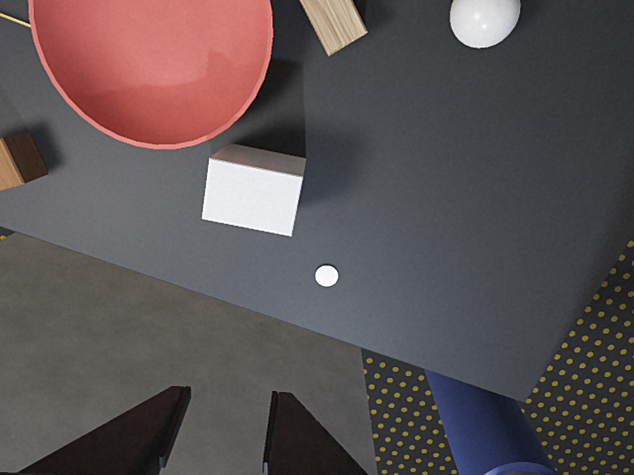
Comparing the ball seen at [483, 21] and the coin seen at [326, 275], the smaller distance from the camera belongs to the ball.
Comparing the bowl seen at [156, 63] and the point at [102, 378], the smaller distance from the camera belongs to the bowl seen at [156, 63].
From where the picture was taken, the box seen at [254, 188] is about 0.305m away.
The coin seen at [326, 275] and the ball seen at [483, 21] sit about 0.216m from each other.
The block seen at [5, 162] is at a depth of 0.332m.
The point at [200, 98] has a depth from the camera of 0.340m.
